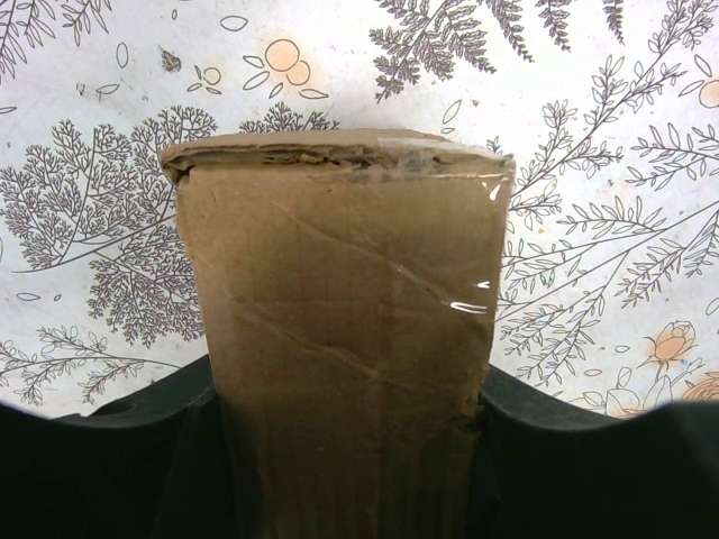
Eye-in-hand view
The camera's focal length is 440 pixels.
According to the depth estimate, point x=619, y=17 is 0.143 metres from the camera.
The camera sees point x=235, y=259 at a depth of 0.071 metres.
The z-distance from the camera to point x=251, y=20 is 0.141 metres.
